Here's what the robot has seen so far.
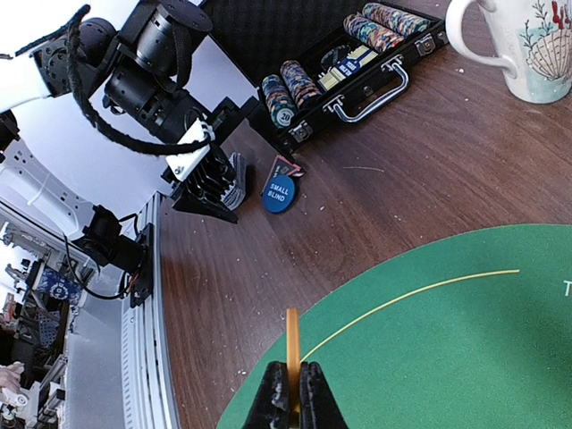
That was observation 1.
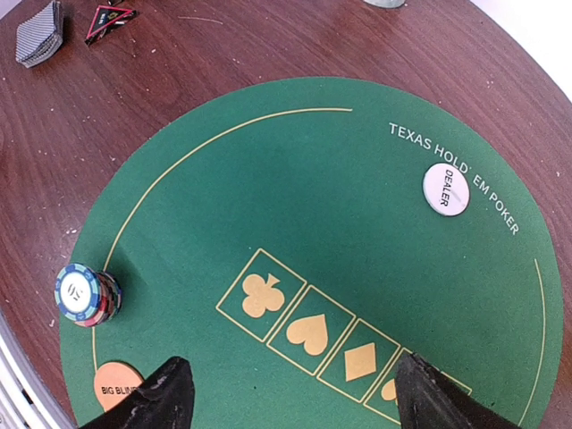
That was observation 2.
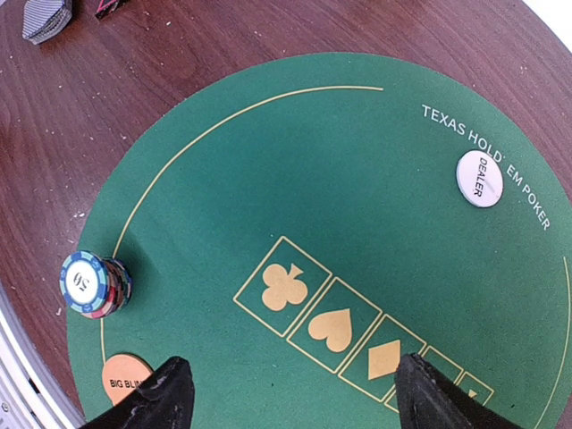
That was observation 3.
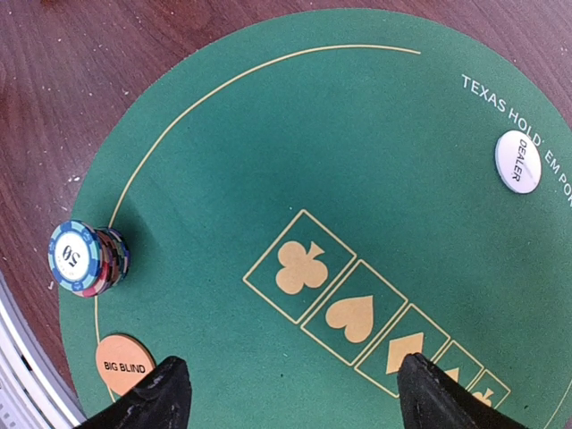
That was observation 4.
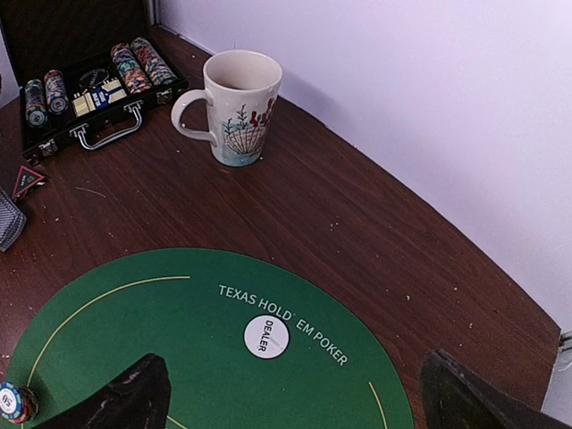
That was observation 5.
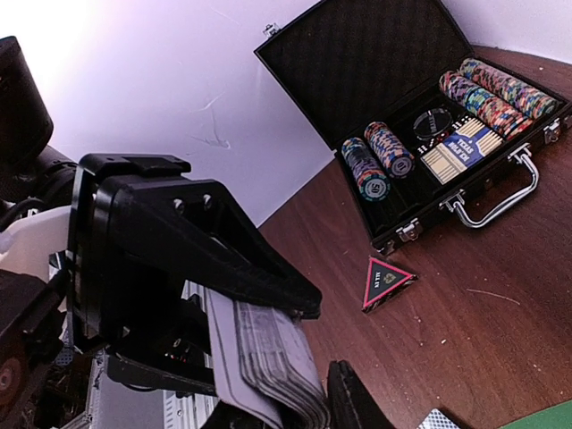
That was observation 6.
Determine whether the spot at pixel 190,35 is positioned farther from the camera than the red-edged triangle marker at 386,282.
Yes.

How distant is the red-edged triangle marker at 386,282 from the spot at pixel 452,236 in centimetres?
They're about 8.7 cm apart.

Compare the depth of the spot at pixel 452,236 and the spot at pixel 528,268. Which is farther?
It's the spot at pixel 452,236.

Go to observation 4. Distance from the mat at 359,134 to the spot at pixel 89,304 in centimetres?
About 21.4 cm, straight-line.

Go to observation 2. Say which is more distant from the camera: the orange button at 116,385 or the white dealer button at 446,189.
The white dealer button is farther.

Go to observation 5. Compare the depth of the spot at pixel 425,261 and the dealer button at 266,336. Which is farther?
The spot at pixel 425,261, it's more distant.

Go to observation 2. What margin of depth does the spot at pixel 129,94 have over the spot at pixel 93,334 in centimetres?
Roughly 5.3 cm farther from the camera.

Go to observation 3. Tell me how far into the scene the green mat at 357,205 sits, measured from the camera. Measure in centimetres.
The depth is 20.9 cm.

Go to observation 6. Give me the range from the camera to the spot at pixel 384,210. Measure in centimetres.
Around 36.3 cm.

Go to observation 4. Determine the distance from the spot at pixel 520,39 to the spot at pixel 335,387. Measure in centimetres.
roughly 32.5 cm

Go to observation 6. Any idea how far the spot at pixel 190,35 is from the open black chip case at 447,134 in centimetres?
I'd say 42.1 cm.

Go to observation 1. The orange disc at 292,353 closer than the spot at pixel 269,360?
Yes.

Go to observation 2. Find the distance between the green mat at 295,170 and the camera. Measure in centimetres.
Depth: 23.6 cm.

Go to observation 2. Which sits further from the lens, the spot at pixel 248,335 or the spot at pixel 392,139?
The spot at pixel 392,139 is farther.

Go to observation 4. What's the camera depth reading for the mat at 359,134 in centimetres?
Close to 18.1 cm.

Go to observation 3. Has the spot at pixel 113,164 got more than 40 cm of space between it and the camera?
No.

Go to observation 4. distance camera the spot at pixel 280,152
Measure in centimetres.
That's 18.0 cm.

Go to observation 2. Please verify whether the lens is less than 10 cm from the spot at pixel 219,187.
No.

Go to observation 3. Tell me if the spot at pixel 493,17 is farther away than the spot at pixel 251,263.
Yes.

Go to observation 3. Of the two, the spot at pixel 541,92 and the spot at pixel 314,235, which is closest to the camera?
The spot at pixel 314,235 is the nearer one.

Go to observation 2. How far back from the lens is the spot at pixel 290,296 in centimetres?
It's roughly 21.4 cm from the lens.

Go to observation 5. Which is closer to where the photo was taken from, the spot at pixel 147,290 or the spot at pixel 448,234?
Going with the spot at pixel 147,290.

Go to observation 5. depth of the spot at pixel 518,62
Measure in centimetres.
25.1 cm, roughly.

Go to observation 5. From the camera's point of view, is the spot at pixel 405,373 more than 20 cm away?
Yes.

